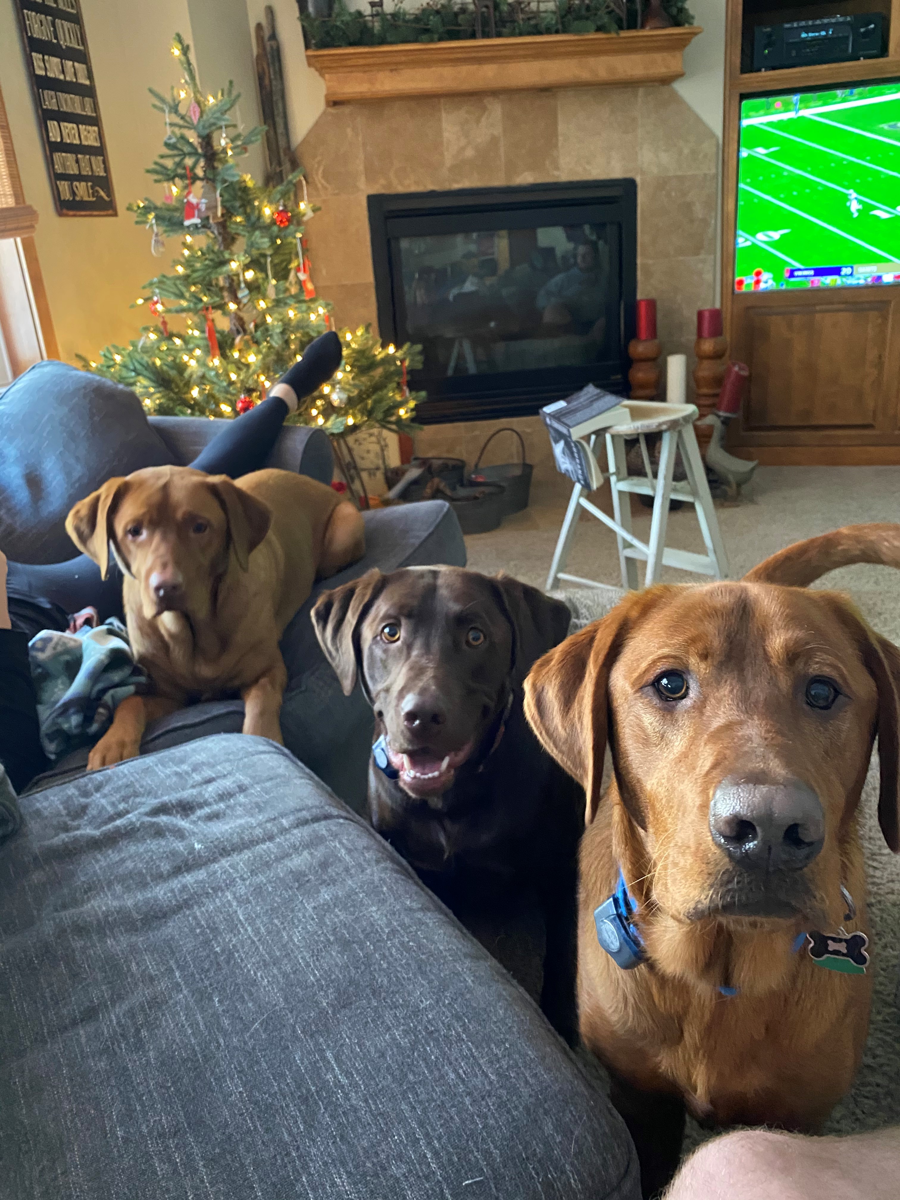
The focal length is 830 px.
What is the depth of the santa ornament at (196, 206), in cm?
318.4
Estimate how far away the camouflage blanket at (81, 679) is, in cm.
163.8
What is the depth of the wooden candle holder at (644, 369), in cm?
481.2
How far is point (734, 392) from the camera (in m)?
4.64
